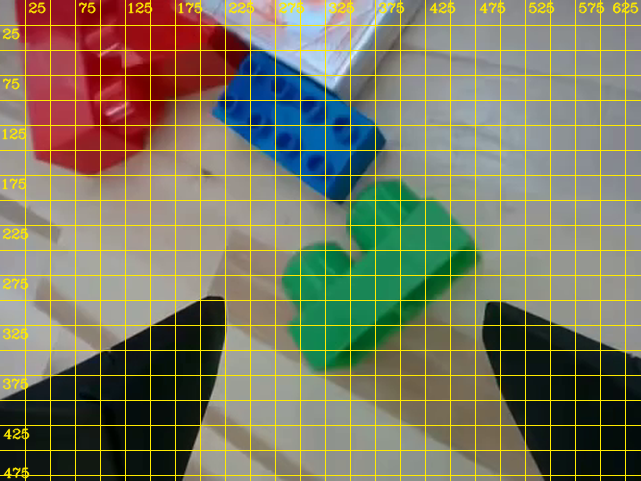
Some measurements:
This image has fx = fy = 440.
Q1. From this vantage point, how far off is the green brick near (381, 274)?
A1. 13.4 centimetres or so.

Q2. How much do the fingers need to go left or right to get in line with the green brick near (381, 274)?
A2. Probably 1.0 centimetres right.

